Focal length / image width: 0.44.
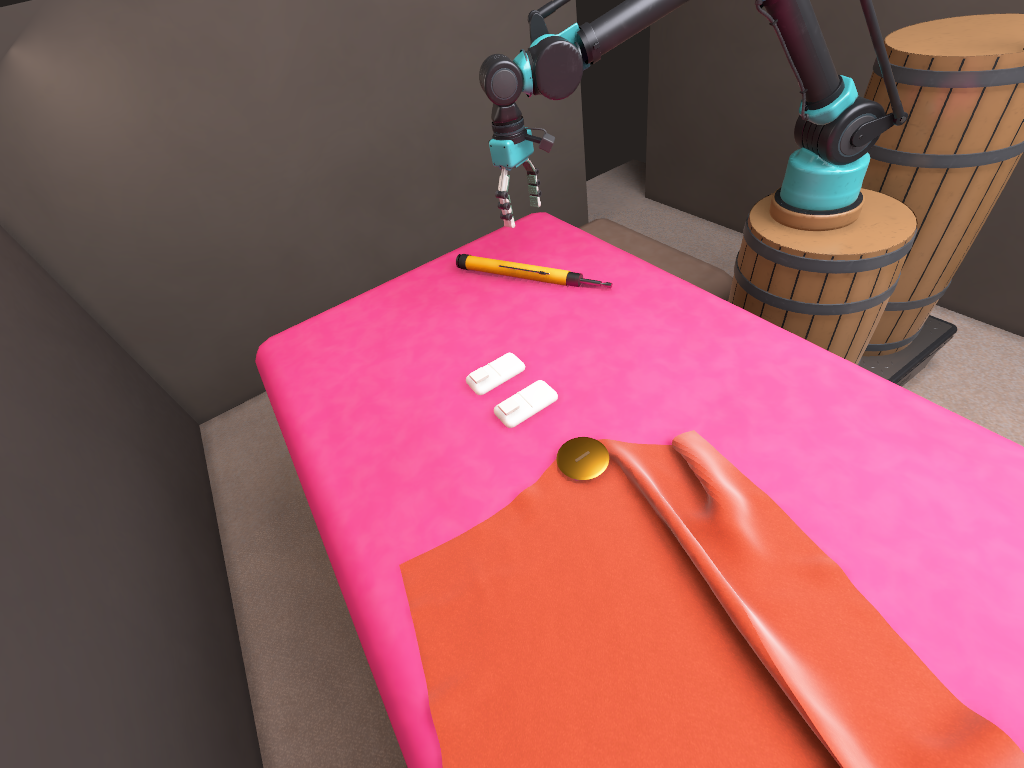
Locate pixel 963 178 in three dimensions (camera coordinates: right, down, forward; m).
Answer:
(1.105, -0.503, 1.154)

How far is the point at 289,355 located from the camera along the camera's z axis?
1.104 meters

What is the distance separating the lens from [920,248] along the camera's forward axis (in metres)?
1.290

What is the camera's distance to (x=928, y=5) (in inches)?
59.39

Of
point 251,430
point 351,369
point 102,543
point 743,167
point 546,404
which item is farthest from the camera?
point 743,167

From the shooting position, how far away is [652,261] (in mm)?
1993

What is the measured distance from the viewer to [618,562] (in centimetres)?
63.7

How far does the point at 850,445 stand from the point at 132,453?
183.6 centimetres

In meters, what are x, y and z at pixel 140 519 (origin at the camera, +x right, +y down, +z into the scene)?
(-1.019, 0.372, 1.294)

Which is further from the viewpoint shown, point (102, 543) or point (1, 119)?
point (1, 119)

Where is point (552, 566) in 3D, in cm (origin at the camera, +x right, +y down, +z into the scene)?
(5.6, 25.1, 64.9)

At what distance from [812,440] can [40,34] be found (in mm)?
2153

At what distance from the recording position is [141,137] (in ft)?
5.060

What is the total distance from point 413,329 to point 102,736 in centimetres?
92.2

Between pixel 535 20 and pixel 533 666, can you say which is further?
pixel 535 20

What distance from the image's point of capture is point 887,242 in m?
1.064

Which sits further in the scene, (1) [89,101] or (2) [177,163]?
(2) [177,163]

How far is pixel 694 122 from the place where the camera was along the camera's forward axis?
2418 mm

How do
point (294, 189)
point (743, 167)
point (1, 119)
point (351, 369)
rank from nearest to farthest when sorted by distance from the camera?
1. point (351, 369)
2. point (1, 119)
3. point (294, 189)
4. point (743, 167)

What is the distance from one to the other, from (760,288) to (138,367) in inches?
87.77

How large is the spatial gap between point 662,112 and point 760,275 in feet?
5.905

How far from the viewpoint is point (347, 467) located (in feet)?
2.742

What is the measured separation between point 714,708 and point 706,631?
78 millimetres
